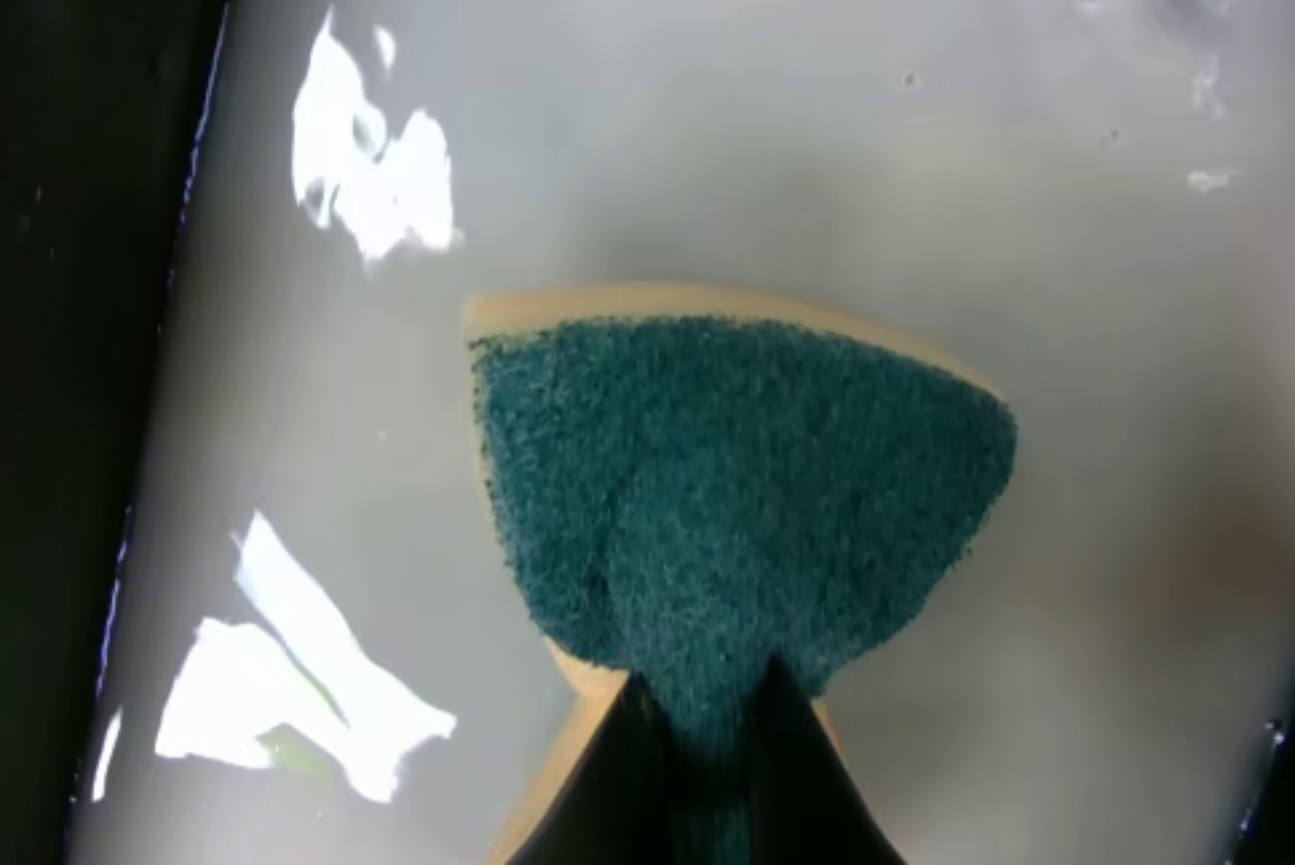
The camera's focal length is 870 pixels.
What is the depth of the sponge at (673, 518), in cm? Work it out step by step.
Actual size ≈ 5.3 cm
Edges: (473, 381), (864, 649)
Size in the image = √((864 − 473)² + (649 − 381)²) = 474 px
Distance = focal length × actual size ÷ size in the image = 870 × 5.3 ÷ 474 = 9.7 cm
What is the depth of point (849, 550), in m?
0.094
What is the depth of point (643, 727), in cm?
7.7
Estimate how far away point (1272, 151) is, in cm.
11.7
